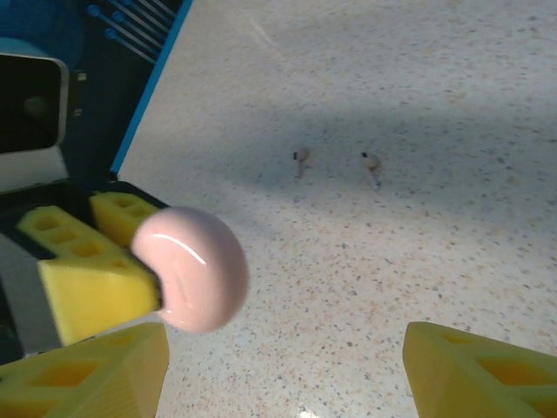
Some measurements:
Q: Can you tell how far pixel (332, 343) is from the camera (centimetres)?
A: 25.7
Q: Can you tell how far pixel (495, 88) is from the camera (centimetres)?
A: 23.6
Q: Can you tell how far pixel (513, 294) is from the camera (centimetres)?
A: 19.3
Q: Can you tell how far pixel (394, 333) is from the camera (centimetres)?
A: 23.0
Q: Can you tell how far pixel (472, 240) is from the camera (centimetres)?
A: 21.6
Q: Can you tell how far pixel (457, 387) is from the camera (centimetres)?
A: 6.7
